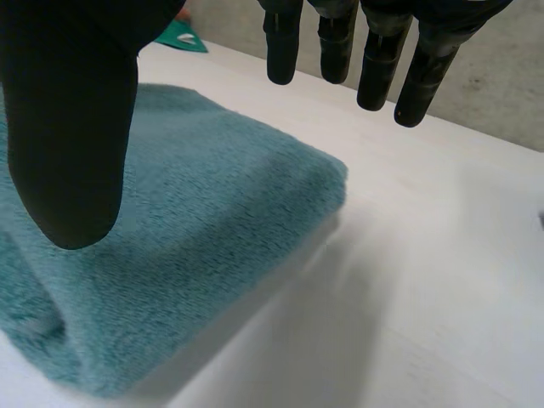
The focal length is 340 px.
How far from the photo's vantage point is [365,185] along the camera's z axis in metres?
0.333

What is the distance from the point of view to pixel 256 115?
443 mm

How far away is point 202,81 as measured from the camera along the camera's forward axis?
1.747ft

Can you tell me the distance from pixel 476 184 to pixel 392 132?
0.147 meters

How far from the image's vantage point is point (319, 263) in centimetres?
22.8

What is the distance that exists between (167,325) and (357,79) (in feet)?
2.150

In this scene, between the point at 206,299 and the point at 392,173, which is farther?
the point at 392,173

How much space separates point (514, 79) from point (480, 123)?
8.3 centimetres

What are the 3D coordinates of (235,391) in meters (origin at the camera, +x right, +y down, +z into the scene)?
(-0.015, 0.086, 0.150)

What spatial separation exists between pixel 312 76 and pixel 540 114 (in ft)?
1.355

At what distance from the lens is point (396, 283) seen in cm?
22.5

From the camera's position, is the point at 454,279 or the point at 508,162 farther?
the point at 508,162

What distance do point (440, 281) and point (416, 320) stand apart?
4.8 cm

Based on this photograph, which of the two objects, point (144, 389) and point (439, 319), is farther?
point (439, 319)

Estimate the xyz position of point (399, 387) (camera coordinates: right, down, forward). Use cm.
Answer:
(6.4, 9.2, 16.4)

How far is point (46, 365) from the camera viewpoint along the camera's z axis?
0.456 feet

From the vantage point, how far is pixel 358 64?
66.7cm

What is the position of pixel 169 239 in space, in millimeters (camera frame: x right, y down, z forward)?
(-48, 18, 162)

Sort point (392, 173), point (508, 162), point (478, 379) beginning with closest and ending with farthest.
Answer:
point (478, 379), point (392, 173), point (508, 162)

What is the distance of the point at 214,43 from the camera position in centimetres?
82.3

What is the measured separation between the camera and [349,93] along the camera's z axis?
0.653 m

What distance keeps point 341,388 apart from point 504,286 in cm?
16.4

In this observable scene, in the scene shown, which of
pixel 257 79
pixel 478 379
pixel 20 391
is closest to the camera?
pixel 20 391
